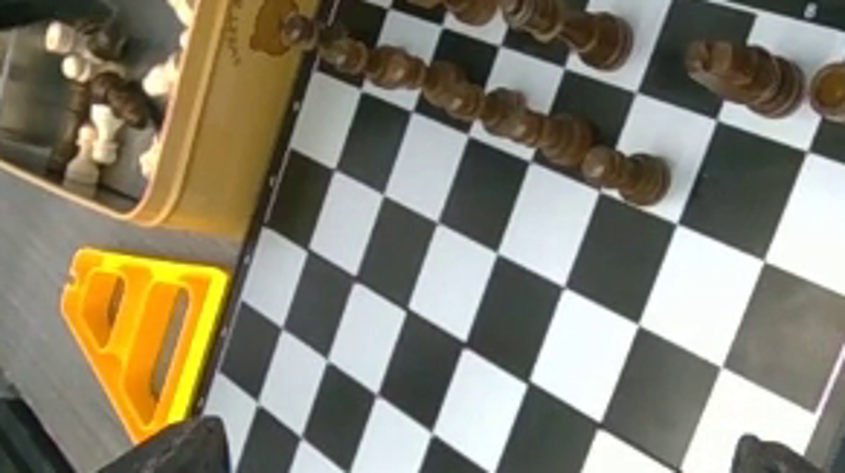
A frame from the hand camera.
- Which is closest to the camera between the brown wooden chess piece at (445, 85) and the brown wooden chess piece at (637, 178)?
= brown wooden chess piece at (637, 178)
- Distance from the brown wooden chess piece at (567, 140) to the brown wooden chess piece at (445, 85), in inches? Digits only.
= 2.3
